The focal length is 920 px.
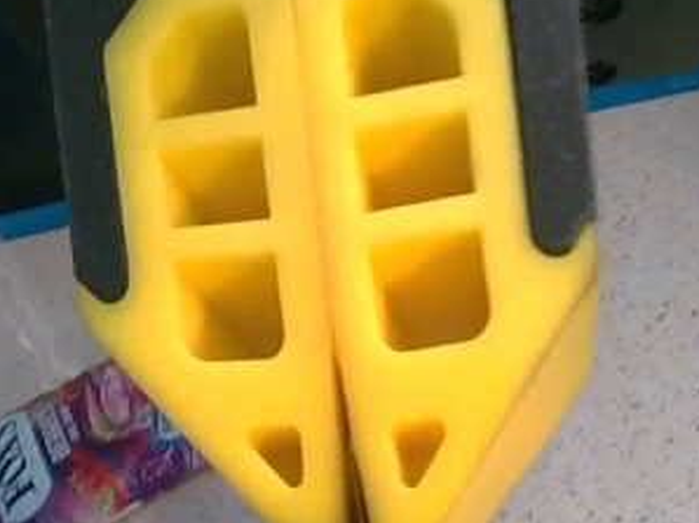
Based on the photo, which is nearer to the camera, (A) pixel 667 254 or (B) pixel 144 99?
(B) pixel 144 99

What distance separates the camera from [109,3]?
3.62 inches

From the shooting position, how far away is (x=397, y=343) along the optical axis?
91 millimetres

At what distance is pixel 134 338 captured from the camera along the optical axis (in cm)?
8.8

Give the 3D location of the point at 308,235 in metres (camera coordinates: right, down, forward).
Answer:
(-0.004, -0.002, 0.086)

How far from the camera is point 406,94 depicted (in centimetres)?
8.4

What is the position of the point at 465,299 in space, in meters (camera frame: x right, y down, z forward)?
(0.011, 0.004, 0.091)

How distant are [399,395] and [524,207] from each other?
2.0 cm

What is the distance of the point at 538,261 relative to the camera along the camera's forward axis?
8.3 centimetres

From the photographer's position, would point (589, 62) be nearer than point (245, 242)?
No

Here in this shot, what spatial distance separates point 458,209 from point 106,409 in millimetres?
443

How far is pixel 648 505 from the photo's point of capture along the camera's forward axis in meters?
0.37

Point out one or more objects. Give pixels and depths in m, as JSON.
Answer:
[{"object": "purple snack packet", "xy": [76, 470], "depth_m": 0.460}]

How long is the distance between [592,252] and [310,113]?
2.9 centimetres

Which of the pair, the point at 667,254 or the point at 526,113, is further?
the point at 667,254

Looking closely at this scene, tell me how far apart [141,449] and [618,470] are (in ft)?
0.76

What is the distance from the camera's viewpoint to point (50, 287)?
0.70 m

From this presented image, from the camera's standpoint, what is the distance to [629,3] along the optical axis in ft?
0.42
